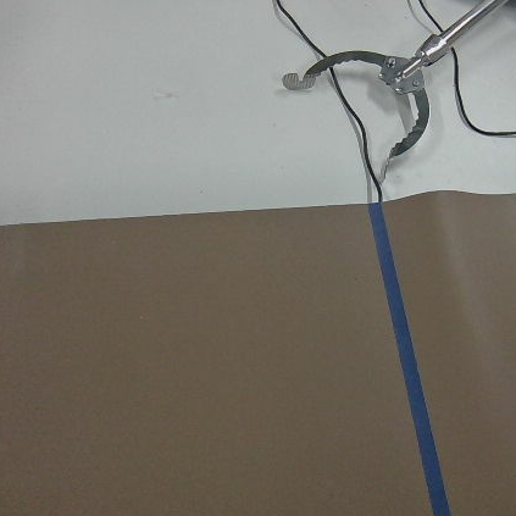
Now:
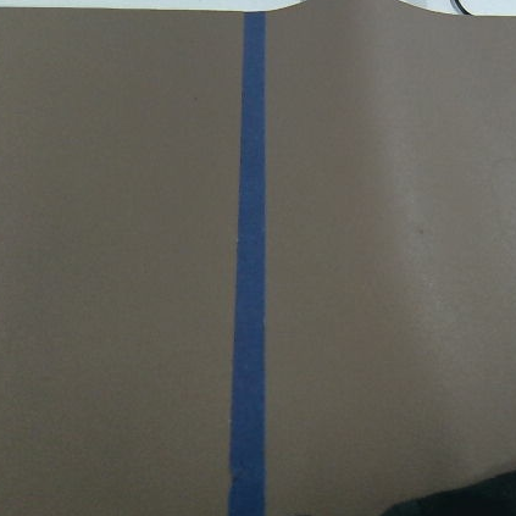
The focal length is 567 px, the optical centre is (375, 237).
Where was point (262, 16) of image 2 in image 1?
[379, 206]
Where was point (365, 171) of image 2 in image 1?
[463, 325]
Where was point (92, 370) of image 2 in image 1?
[351, 467]
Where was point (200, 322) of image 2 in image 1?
[398, 433]
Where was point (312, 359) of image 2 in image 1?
[459, 449]
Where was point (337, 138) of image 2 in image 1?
[444, 302]
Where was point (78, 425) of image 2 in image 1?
[354, 498]
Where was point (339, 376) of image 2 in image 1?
[474, 457]
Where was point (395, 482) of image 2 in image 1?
[510, 511]
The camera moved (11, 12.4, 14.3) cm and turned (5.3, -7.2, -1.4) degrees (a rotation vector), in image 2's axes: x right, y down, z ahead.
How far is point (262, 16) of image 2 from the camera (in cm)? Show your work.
Match in image 1: (379, 206)
Lens distortion: small
Without the rotation = (379, 206) rotated by (-5.3, 7.2, 1.4) degrees = (451, 259)
Shift in y = 259 - 16 = 243 px
Pixels from centre = 259 - 237 = 22 px
Depth = (focal length * move down - pixels from centre * move ahead) / shift = (567 * 12.4 - 22 * 14.3) / 243 = (7030.8 - 314.6) / 243 = 6716.2 / 243 = 27.6 cm
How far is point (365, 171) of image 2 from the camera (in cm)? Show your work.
Match in image 1: (463, 325)
Lens distortion: small
Without the rotation = (463, 325) rotated by (-5.3, 7.2, 1.4) degrees = (537, 386)
Shift in y = 386 - 171 = 215 px
Pixels from centre = 386 - 237 = 149 px
Depth = (focal length * move down - pixels from centre * move ahead) / shift = (567 * 12.4 - 149 * 14.3) / 215 = (7030.8 - 2130.7) / 215 = 4900.1 / 215 = 22.8 cm
